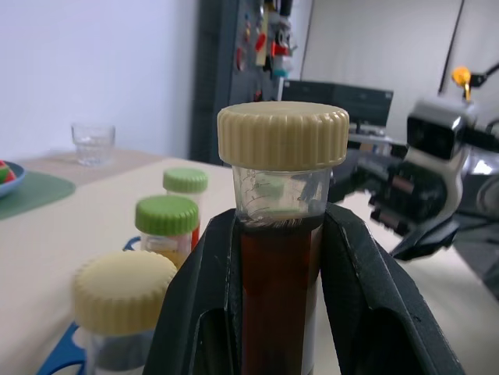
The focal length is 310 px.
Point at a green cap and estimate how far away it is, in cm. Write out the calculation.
Pixel: (161, 215)
Edges: (136, 216), (197, 216)
Span in the image = 197 - 136 = 61 px
True span ≈ 3.5 cm
Depth = focal length · true span / span in the image = 310 · 3.5 / 61 = 17.8 cm
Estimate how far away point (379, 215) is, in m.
0.287
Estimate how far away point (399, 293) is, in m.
0.059
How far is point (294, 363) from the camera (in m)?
0.092
